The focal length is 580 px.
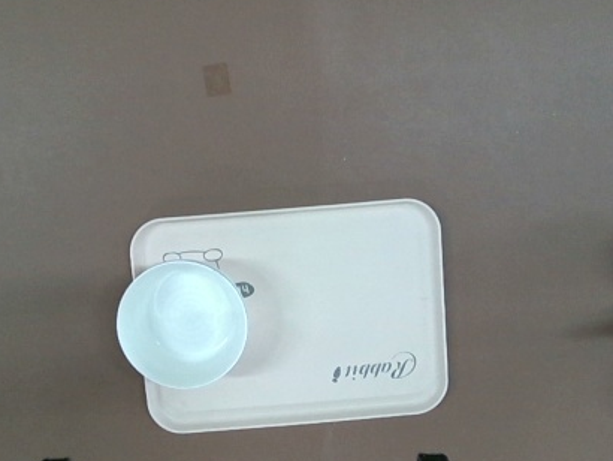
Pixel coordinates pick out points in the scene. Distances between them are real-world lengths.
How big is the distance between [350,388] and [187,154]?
286 millimetres

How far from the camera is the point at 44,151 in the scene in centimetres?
55.7

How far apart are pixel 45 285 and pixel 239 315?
0.204 m

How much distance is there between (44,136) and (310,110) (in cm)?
26.0

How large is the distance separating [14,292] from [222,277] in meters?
0.222

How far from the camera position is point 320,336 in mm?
585

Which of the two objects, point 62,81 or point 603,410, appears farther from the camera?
point 603,410

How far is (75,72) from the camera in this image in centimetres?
55.1

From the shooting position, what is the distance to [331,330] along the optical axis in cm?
58.5

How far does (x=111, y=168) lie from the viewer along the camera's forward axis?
561 millimetres

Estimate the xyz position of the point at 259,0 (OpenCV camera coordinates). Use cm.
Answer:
(-4.5, -21.8, 55.4)

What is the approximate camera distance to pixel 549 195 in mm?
584

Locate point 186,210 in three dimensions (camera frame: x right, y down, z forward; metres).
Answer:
(-0.119, -0.020, 0.568)

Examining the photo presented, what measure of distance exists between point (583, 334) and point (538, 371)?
0.059 meters

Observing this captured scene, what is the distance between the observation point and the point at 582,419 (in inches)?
23.87

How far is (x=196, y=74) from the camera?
557 mm

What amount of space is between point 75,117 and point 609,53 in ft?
1.709

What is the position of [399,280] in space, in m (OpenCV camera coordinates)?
(0.093, 0.050, 0.582)

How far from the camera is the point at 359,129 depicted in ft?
1.867

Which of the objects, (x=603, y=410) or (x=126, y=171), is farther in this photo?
(x=603, y=410)

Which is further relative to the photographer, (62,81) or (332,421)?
(332,421)
